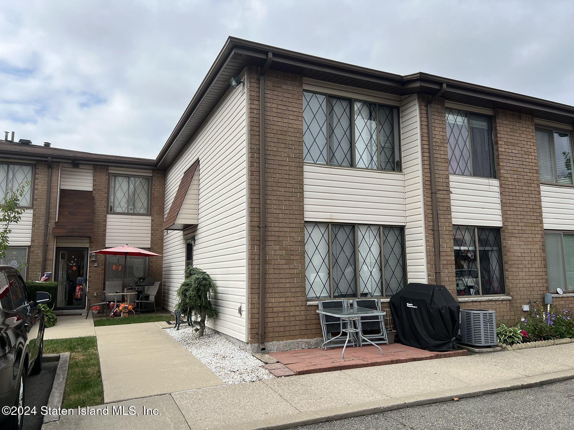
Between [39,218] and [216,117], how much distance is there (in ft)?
26.2

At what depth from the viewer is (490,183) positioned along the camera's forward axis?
10062 millimetres

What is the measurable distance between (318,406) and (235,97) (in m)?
6.32

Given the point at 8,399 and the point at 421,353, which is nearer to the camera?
the point at 8,399

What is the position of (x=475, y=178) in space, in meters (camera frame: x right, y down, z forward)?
(4.46, -0.87, 9.86)

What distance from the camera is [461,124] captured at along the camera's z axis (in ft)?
33.1

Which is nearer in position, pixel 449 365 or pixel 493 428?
pixel 493 428

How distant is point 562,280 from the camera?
34.8ft

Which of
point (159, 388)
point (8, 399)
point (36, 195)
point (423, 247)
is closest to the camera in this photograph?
point (8, 399)

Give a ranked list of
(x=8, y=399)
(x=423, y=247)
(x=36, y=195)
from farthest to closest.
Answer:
(x=36, y=195) → (x=423, y=247) → (x=8, y=399)

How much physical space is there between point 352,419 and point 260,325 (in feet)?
10.5

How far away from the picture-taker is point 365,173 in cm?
913

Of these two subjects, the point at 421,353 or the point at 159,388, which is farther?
the point at 421,353

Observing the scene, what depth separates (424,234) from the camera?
8.87 metres

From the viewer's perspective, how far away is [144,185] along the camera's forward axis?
52.2 feet

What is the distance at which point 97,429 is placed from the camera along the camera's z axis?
13.8 feet

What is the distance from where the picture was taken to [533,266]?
10086mm

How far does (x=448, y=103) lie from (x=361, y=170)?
288cm

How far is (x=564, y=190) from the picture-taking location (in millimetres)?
11062

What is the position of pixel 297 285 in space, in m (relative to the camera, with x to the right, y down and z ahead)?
(0.21, 1.36, 8.01)

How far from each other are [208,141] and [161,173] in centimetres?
591

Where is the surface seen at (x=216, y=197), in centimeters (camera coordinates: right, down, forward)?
(-169, -42, 1000)

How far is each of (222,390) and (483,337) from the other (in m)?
5.17
